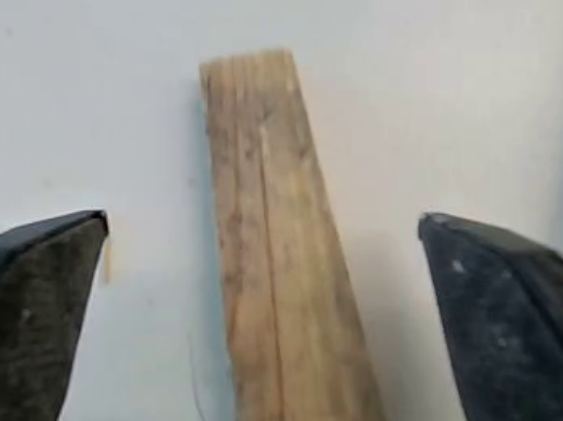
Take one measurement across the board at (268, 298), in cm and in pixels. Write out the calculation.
Actual size ≈ 2.6 cm
Edges: (223, 305), (349, 286)
Size in pixels = sqrt((349 - 223)^2 + (305 - 286)^2) = 127 px
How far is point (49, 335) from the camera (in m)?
0.076
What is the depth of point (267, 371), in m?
0.091
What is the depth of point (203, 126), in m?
0.139
